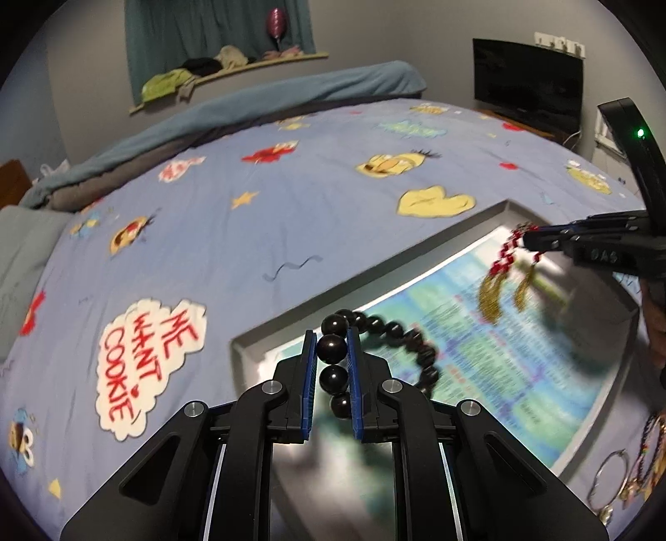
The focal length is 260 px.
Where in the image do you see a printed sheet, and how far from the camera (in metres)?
(500, 354), 0.149 metres

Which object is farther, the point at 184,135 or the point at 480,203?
the point at 184,135

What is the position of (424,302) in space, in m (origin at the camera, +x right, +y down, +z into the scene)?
(0.072, 0.022, 0.192)

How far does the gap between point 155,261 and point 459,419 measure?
363 millimetres

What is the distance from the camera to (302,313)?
0.171m

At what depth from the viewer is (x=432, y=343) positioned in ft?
0.549

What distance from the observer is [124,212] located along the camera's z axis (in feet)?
1.435

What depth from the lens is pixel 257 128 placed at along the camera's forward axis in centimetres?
74.5

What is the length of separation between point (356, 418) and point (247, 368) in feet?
0.377

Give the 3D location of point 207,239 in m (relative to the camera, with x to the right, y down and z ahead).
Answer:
(-0.162, -0.045, 0.303)

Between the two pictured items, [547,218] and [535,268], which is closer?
[535,268]

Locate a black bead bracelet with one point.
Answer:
(410, 348)

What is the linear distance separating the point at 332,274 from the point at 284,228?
10.1 cm

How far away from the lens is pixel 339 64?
5.345ft

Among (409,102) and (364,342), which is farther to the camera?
(409,102)

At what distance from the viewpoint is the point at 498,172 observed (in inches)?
13.20

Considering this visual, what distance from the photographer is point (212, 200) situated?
38.6 centimetres

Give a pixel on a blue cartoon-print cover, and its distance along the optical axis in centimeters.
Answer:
(291, 196), 34.6 centimeters

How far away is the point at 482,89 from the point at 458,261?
5.281 feet

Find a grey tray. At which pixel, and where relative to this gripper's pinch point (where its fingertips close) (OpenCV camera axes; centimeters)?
(267, 337), offset (-4.4, 0.8, 3.5)

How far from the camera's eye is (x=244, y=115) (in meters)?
0.749

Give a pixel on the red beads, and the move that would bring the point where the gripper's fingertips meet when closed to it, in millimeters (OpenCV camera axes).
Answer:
(506, 254), offset (166, -54, 74)

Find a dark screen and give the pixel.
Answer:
(529, 83)
